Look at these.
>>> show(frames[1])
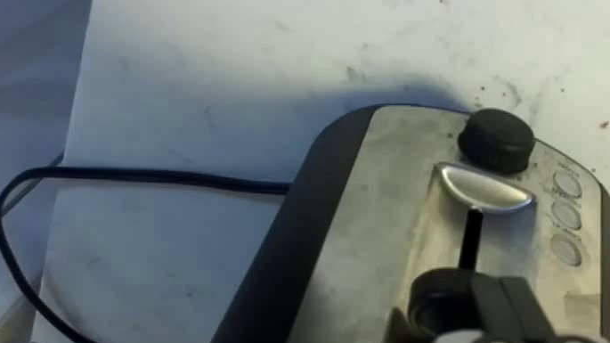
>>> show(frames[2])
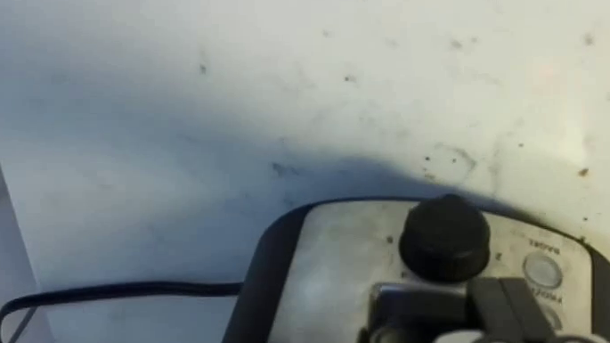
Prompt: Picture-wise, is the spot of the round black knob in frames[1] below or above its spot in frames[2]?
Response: Above

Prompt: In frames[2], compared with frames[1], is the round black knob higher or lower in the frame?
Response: Lower

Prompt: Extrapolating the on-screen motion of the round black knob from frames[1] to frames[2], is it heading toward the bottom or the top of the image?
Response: The bottom

